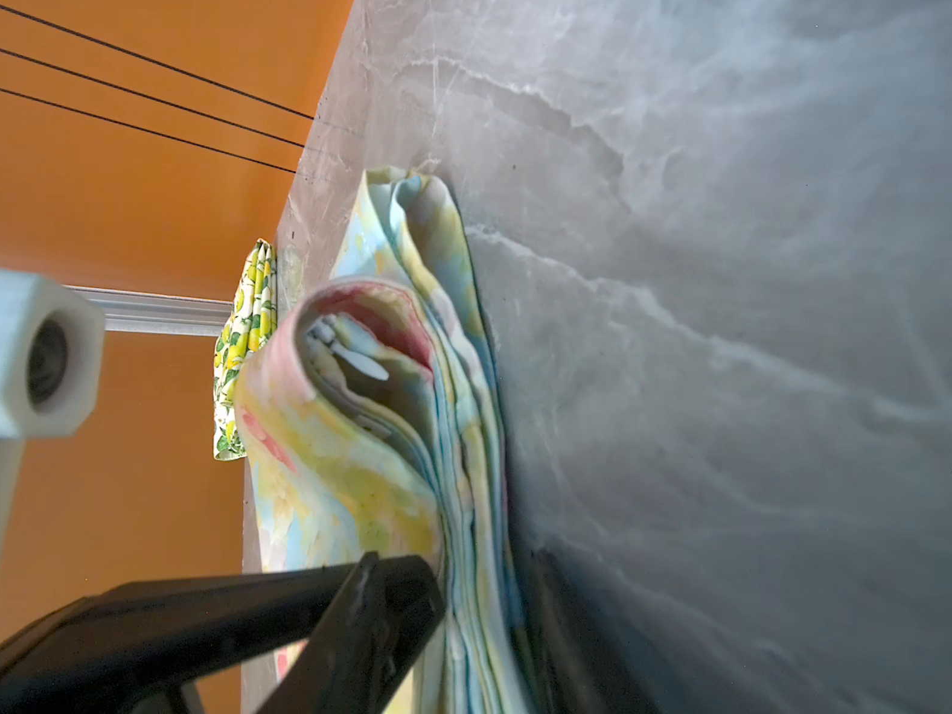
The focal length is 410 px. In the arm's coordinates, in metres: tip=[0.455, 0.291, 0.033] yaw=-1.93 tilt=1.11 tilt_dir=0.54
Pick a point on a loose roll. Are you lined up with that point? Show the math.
Loose roll: pixel (369, 392)
Going straight down, the gripper lands at: (490, 561)
Error right in the picture ≈ -0.040 m
Error up in the picture ≈ 0.039 m
Picture right, in the arm's axes = (cos(yaw), sin(yaw)) = (cos(-1.93), sin(-1.93)) = (-0.352, -0.936)
Picture up, in the arm's axes = (-sin(yaw), cos(yaw)) = (0.936, -0.352)
Move = error right × picture right + error up × picture up = -0.040 × (-0.352, -0.936) + 0.039 × (0.936, -0.352) = (0.051, 0.024) m
New position = tip + move = (0.455, 0.291) + (0.051, 0.024) = (0.506, 0.315) m
Distance to move = √(0.051² + 0.024²) = 0.056 m
Lined up (within 0.02 m)? 0.056 ≥ 0.02, so no
